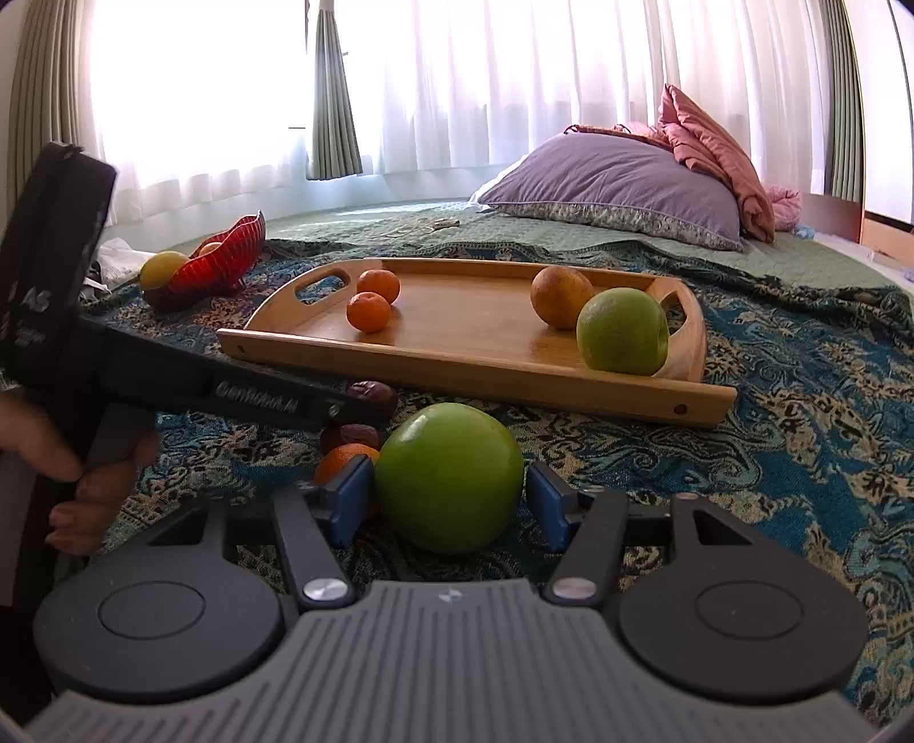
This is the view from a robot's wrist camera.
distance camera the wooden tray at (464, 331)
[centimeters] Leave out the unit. 33.3
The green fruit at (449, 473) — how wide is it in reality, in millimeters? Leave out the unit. 47
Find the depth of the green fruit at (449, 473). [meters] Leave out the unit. 0.121
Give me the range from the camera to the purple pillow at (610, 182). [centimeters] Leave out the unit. 86.7
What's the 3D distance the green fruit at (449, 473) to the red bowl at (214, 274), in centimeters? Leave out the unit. 49.1
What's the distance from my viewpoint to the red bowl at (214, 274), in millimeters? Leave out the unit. 477
